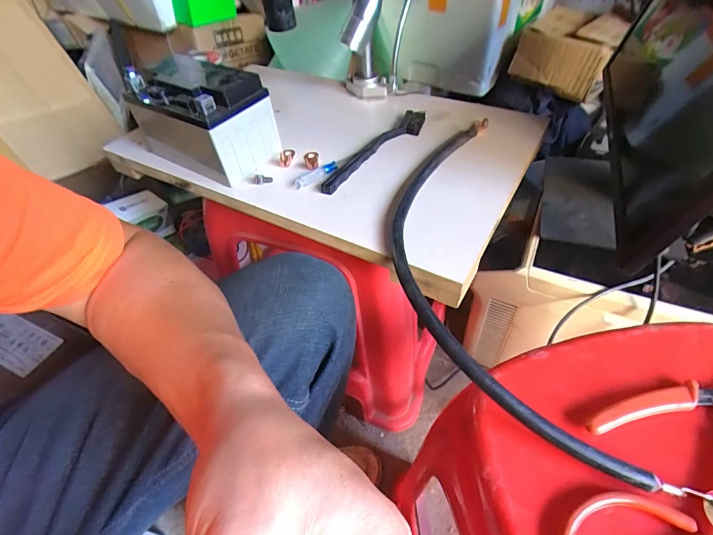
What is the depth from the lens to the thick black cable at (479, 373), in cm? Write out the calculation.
Edges: (455, 133), (648, 492)
Real size parallel to the image plane ≈ 36.2 cm
Apparent size = √((648 - 455)² + (492 - 133)²) = 408 px
Focal length ≈ 380 px
Distance from the camera = focal length × real size / apparent size = 380 × 36.2 / 408 = 33.7 cm
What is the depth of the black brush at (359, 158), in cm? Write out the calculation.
Edges: (324, 194), (424, 112)
Real size parallel to the image plane ≈ 14.8 cm
Apparent size = √((424 - 324)² + (194 - 112)²) = 129 px
Distance from the camera = focal length × real size / apparent size = 380 × 14.8 / 129 = 43.6 cm
